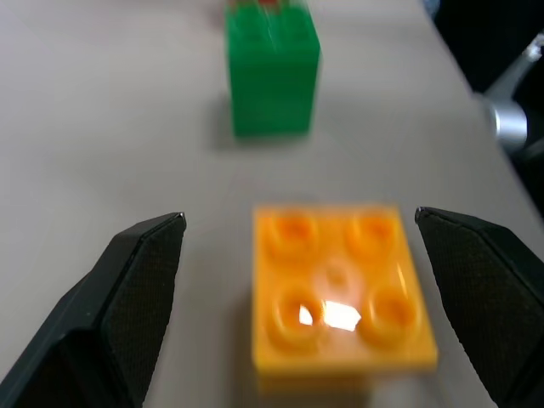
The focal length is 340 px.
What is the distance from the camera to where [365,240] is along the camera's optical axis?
0.245 ft

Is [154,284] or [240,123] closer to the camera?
[154,284]

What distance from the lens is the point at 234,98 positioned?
0.12m

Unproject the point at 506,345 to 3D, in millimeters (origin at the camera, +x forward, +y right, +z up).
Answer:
(63, 44, -27)

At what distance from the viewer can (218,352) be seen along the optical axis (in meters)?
0.09

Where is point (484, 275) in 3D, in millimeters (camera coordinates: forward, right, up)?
(70, 45, -15)

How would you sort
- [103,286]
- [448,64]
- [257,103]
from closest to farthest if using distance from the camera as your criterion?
[103,286], [257,103], [448,64]

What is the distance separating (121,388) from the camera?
0.198 ft

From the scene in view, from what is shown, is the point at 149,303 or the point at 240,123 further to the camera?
the point at 240,123

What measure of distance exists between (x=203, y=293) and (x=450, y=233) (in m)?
0.07

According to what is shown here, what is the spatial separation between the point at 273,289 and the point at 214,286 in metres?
0.03

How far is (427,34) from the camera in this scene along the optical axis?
7.49 inches

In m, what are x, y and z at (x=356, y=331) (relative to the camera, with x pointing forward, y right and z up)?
(0.067, 0.017, -0.026)

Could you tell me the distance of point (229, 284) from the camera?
3.75 inches

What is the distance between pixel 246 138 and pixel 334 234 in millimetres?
72

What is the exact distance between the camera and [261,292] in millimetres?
69

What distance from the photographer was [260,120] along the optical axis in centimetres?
12.8

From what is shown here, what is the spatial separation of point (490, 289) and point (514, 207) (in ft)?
0.24

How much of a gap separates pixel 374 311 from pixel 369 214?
22 millimetres

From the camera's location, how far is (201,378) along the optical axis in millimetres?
83

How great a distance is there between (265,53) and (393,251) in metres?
0.07

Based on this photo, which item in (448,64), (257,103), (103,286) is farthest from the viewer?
(448,64)

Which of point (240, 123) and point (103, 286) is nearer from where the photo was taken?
point (103, 286)
